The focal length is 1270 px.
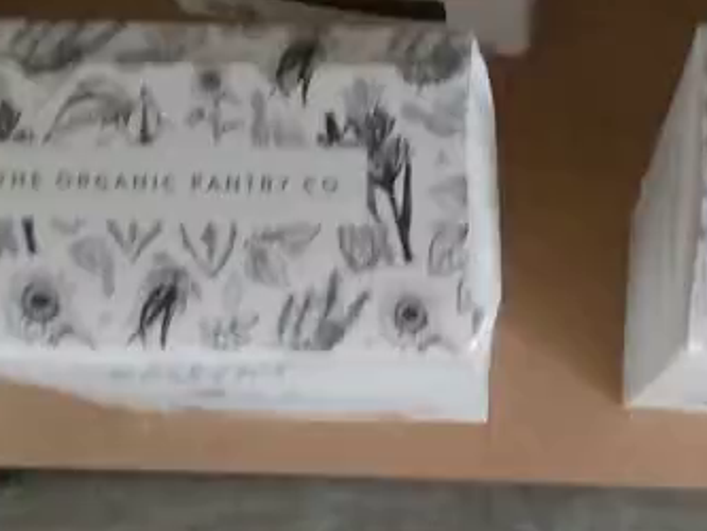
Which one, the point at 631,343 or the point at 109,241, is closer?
the point at 109,241

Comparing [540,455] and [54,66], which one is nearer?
[54,66]

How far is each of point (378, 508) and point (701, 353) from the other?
26.2cm

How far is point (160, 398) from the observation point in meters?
0.347

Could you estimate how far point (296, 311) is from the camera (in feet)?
0.812

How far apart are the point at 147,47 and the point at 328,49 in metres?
0.035

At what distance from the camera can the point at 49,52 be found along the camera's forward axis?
0.261 m

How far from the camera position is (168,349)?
0.252 m

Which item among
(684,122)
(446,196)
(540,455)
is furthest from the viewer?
(540,455)

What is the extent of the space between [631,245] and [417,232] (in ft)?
0.580

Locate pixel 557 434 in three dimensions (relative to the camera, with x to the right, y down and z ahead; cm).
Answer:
(6.7, 5.6, 41.8)

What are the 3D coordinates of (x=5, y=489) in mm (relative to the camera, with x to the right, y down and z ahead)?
(-133, 87, 507)

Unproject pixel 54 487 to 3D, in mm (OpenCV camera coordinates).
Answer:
(-114, 86, 505)

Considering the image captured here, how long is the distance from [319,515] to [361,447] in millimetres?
79

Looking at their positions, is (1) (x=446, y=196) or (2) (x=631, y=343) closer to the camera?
(1) (x=446, y=196)

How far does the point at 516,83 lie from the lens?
439 millimetres

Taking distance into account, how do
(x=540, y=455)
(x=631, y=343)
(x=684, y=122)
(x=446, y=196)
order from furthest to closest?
(x=540, y=455), (x=631, y=343), (x=684, y=122), (x=446, y=196)

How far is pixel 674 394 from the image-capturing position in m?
0.345

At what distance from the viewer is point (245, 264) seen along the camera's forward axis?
24.9 centimetres

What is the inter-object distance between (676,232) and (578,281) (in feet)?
0.558

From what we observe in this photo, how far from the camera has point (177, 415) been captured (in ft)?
1.402

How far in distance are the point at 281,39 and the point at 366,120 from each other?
2.5 cm

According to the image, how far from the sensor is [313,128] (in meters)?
0.250
